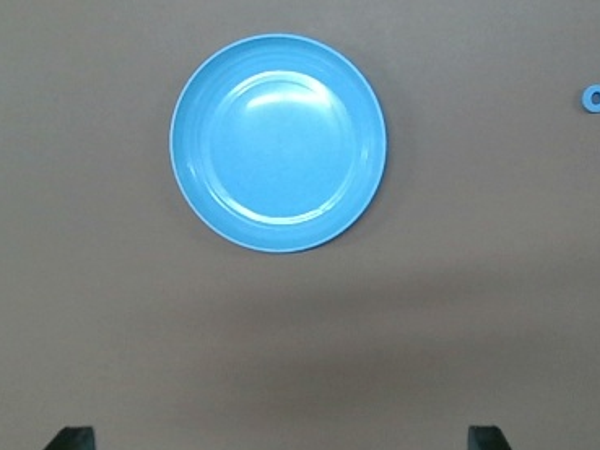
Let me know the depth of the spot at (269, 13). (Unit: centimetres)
57.5
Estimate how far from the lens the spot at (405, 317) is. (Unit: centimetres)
60.2
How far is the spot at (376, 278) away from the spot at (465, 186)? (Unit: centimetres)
12.1
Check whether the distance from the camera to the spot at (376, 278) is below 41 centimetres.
Nope.
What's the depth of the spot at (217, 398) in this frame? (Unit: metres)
0.633
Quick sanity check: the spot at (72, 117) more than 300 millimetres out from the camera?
Yep.
